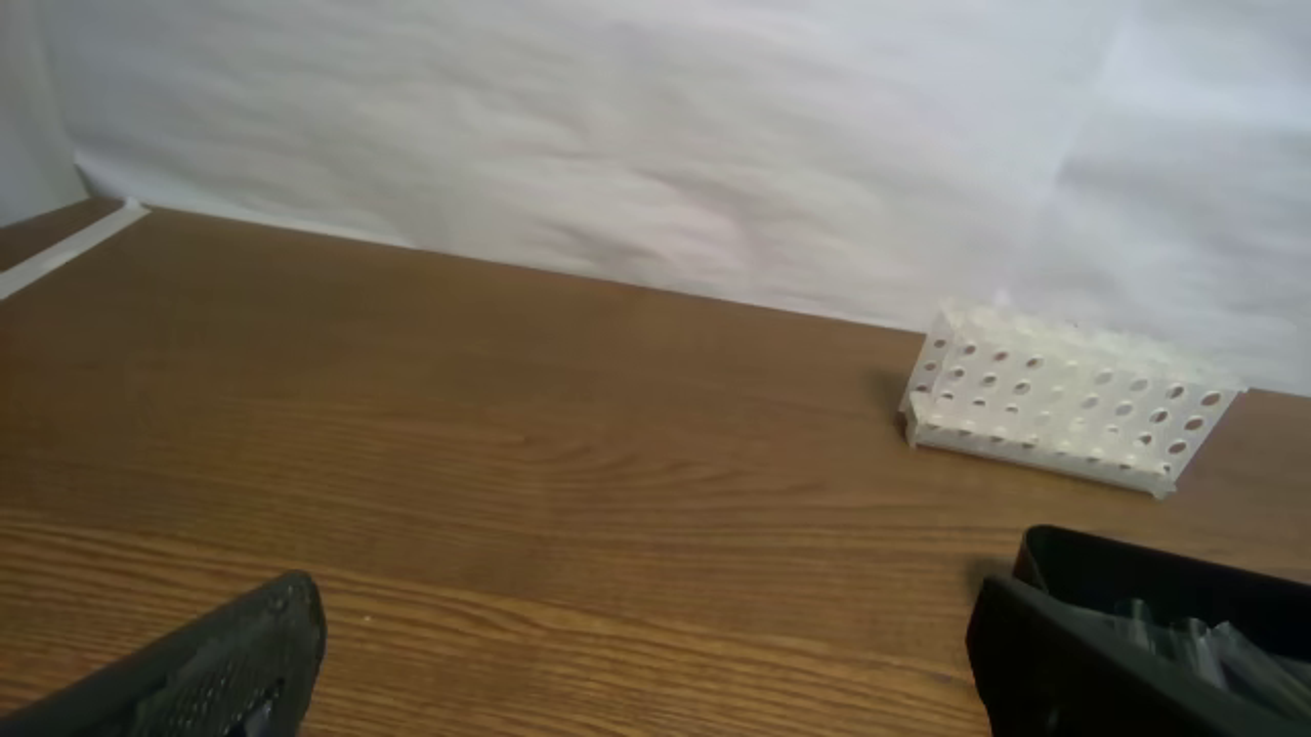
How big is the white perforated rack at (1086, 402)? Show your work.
Physical size: about 19.6 cm
Opposite edges: (916, 367), (1208, 429)
Apparent size = sqrt((1208 - 916)^2 + (429 - 367)^2) = 299 px
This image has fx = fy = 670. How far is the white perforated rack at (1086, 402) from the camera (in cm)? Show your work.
Distance from the camera = focal length * physical size / apparent size = 670 * 19.6 / 299 = 43.9 cm
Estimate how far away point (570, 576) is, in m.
0.324
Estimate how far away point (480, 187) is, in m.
0.586
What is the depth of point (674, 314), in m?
0.597
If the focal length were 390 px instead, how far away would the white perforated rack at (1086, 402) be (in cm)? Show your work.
Distance from the camera = focal length * physical size / apparent size = 390 * 19.6 / 299 = 25.6 cm
